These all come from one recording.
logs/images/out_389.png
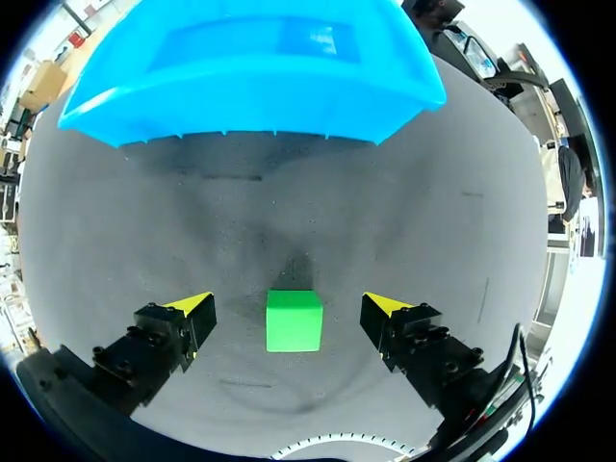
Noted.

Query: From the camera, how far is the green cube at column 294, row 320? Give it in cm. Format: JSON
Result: {"value_cm": 9.4}
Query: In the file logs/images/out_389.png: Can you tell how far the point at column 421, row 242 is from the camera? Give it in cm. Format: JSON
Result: {"value_cm": 12.8}
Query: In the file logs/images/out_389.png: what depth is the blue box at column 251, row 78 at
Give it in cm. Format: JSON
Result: {"value_cm": 6.4}
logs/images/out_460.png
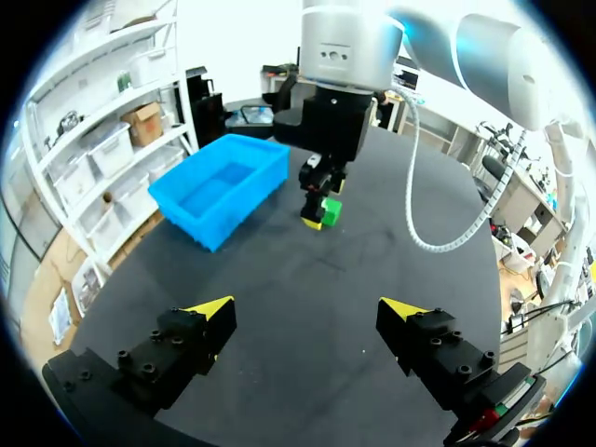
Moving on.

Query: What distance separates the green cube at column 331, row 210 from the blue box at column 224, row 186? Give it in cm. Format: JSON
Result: {"value_cm": 22.1}
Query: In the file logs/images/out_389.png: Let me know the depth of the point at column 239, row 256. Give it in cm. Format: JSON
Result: {"value_cm": 12.1}
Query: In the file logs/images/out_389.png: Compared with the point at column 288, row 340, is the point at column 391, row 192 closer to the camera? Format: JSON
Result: {"value": false}
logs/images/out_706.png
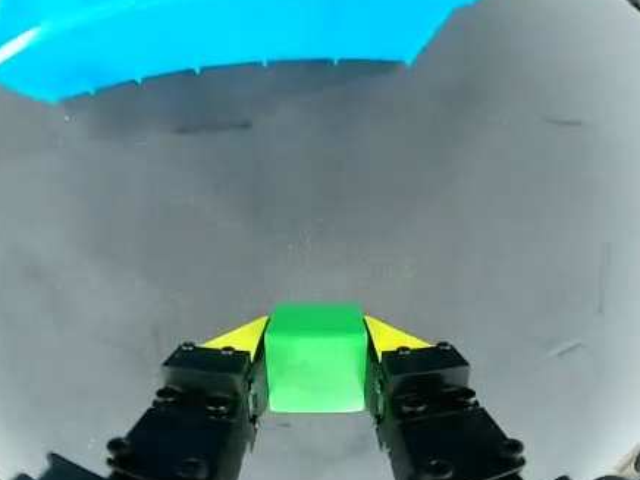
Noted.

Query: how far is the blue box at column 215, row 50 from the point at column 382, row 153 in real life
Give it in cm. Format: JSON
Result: {"value_cm": 9.0}
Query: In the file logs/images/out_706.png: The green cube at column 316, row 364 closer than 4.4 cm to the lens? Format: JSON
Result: {"value": false}
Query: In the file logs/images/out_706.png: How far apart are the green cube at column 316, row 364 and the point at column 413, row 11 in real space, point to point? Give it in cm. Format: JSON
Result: {"value_cm": 12.5}
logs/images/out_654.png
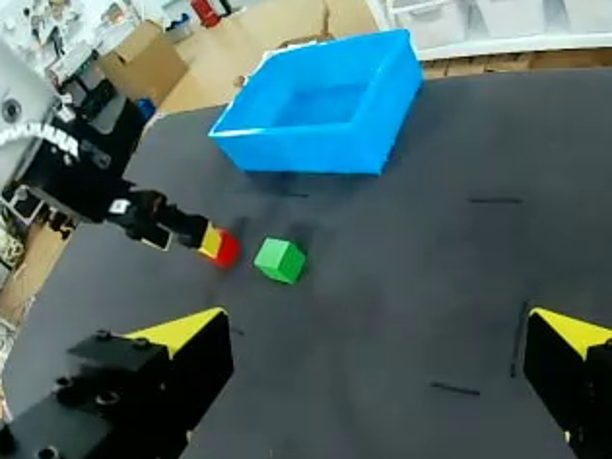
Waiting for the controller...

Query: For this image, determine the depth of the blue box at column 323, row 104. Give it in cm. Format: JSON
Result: {"value_cm": 53.7}
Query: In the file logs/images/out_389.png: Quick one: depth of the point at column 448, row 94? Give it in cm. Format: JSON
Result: {"value_cm": 13.3}
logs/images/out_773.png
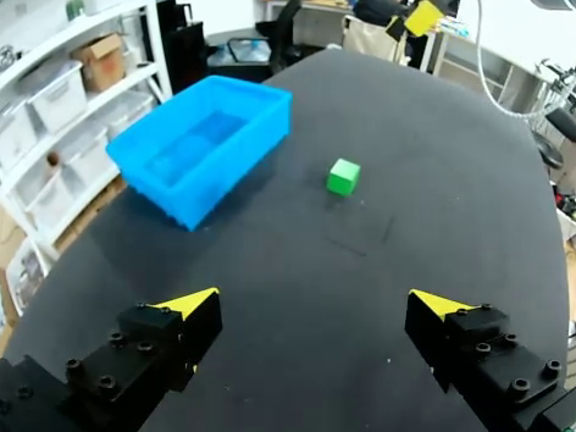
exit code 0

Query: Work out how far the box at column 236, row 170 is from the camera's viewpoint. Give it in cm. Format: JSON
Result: {"value_cm": 31.3}
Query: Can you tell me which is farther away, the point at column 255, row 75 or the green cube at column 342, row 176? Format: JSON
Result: {"value": "point at column 255, row 75"}
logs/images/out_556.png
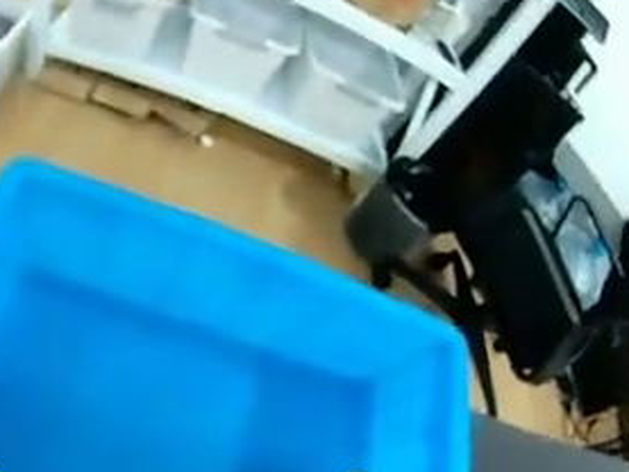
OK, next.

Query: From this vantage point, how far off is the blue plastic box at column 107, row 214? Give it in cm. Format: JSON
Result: {"value_cm": 17.7}
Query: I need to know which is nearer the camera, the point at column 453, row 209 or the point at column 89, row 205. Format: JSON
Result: {"value": "point at column 89, row 205"}
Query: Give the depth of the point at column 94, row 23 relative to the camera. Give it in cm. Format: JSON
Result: {"value_cm": 109.1}
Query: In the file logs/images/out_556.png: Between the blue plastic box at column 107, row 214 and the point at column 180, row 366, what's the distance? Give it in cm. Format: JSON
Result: {"value_cm": 8.6}
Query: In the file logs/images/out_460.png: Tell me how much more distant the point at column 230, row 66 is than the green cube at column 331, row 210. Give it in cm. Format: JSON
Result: {"value_cm": 114.9}
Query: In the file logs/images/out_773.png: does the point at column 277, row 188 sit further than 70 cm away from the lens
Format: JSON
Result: {"value": false}
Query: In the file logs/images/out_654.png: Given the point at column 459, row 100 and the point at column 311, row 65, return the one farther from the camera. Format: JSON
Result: {"value": "point at column 311, row 65"}
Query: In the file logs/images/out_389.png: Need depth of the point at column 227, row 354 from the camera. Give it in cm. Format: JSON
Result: {"value_cm": 11.9}
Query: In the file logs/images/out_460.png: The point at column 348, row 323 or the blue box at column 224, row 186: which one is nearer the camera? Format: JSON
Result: {"value": "point at column 348, row 323"}
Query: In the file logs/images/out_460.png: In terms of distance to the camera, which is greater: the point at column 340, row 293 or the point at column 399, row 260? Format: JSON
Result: {"value": "point at column 399, row 260"}
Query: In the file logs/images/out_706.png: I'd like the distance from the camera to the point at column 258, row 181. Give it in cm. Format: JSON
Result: {"value_cm": 13.7}
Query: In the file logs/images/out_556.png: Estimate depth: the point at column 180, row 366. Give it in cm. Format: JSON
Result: {"value_cm": 21.8}
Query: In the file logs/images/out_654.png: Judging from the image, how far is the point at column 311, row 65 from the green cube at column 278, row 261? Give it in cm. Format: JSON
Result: {"value_cm": 29.8}
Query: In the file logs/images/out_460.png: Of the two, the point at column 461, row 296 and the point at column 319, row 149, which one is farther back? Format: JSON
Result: {"value": "point at column 461, row 296"}
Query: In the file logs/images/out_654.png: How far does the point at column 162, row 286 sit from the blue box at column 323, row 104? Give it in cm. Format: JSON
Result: {"value_cm": 31.9}
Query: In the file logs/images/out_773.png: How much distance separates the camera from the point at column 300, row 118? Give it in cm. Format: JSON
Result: {"value_cm": 42.4}
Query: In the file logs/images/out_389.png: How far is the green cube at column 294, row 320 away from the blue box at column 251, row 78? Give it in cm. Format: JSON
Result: {"value_cm": 11.1}
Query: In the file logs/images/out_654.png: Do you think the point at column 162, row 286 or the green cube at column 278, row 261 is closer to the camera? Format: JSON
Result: {"value": "green cube at column 278, row 261"}
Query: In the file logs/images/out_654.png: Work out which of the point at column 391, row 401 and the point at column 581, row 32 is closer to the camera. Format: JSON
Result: {"value": "point at column 391, row 401"}
